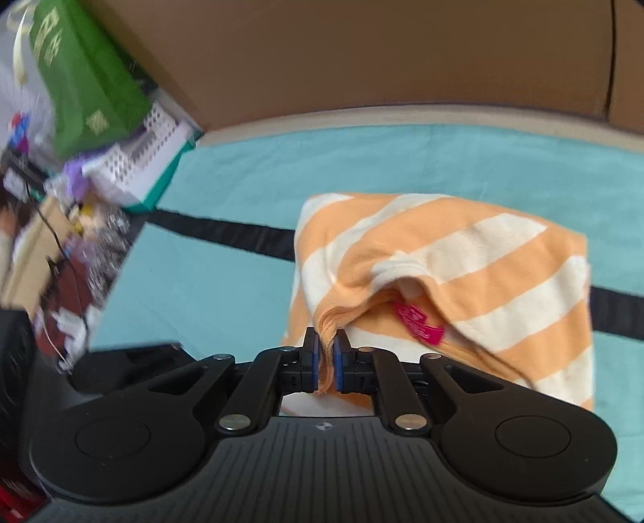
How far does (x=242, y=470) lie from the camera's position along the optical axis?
0.142 ft

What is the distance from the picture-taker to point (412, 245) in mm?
177

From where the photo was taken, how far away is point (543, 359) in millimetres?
123

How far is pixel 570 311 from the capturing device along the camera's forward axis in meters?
0.126

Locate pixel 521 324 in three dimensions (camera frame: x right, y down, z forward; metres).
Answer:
(0.105, 0.033, 0.137)

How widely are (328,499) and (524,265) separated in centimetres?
16.4

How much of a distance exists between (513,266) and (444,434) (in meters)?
0.134

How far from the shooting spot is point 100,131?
16.03 inches

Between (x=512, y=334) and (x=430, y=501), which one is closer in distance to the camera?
(x=430, y=501)

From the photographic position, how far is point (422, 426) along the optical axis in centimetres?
5.6

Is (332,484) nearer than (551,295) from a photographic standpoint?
Yes

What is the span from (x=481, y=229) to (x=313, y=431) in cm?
15.3

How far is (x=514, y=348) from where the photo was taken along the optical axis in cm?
13.3

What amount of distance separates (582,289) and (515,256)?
0.048 metres

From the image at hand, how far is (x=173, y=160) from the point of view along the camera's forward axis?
1.772 ft

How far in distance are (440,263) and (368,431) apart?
0.128 metres

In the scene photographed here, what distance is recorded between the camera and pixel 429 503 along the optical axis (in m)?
0.036

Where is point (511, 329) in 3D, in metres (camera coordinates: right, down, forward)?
(0.100, 0.036, 0.139)

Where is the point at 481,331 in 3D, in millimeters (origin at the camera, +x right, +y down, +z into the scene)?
(82, 37, 144)

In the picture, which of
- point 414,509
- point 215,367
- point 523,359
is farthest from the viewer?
point 523,359

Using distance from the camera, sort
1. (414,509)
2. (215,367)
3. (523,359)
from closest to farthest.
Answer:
(414,509)
(215,367)
(523,359)

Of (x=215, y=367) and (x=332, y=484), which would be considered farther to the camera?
(x=215, y=367)
